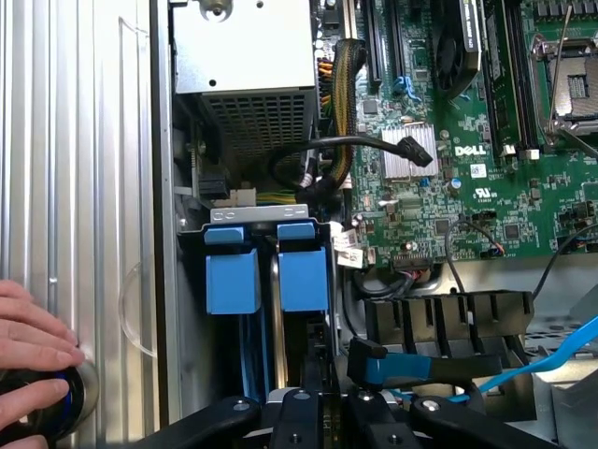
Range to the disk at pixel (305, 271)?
About 167 mm
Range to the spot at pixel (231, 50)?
About 167 mm
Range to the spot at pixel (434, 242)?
About 308 mm
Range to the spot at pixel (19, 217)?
About 330 mm
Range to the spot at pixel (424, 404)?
About 101 mm
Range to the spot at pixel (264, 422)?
About 103 mm
